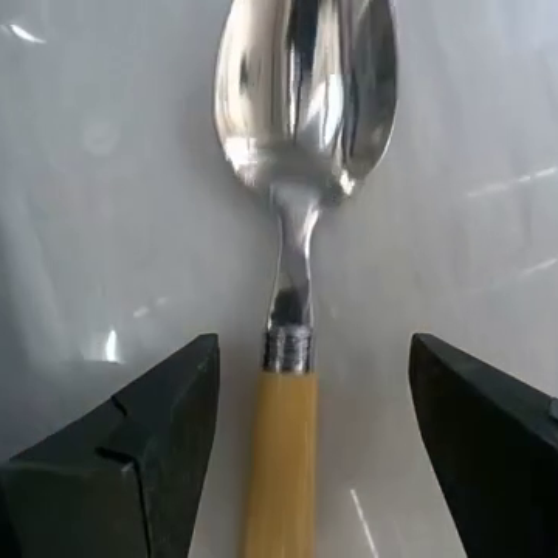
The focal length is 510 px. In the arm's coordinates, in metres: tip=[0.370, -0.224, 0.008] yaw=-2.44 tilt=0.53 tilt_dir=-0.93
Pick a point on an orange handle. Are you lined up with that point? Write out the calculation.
Orange handle: at (282, 465)
Spot straight below the gripper: (324, 362)
Offset right in the picture ≈ -0.009 m
Offset up in the picture ≈ -0.022 m
Picture right, in the arm's axes = (cos(yaw), sin(yaw)) = (cos(-2.44), sin(-2.44)) = (-0.764, -0.645)
Picture up, in the arm's axes = (-sin(yaw), cos(yaw)) = (0.645, -0.764)
Move = offset right * picture right + offset up * picture up = -0.009 * (-0.764, -0.645) + (-0.022) * (0.645, -0.764) = (-0.007, 0.023) m
Target = tip + move = (0.370, -0.224) + (-0.007, 0.023) = (0.363, -0.201) m
Length of the move = sqrt((-0.007)^2 + 0.023^2) = 0.024 m
Lined up (within 0.02 m)? 0.024 >= 0.02, so no
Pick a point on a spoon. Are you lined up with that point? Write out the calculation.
Spoon: at (290, 233)
Spot straight below the gripper: (324, 362)
Offset right in the picture ≈ -0.008 m
Offset up in the picture ≈ 0.031 m
Picture right, in the arm's axes = (cos(yaw), sin(yaw)) = (cos(-2.44), sin(-2.44)) = (-0.764, -0.645)
Picture up, in the arm's axes = (-sin(yaw), cos(yaw)) = (0.645, -0.764)
Move = offset right * picture right + offset up * picture up = -0.008 * (-0.764, -0.645) + 0.031 * (0.645, -0.764) = (0.026, -0.019) m
Target = tip + move = (0.370, -0.224) + (0.026, -0.019) = (0.396, -0.243) m
Length of the move = sqrt(0.026^2 + (-0.019)^2) = 0.032 m
Lined up (within 0.02 m)? 0.032 >= 0.02, so no
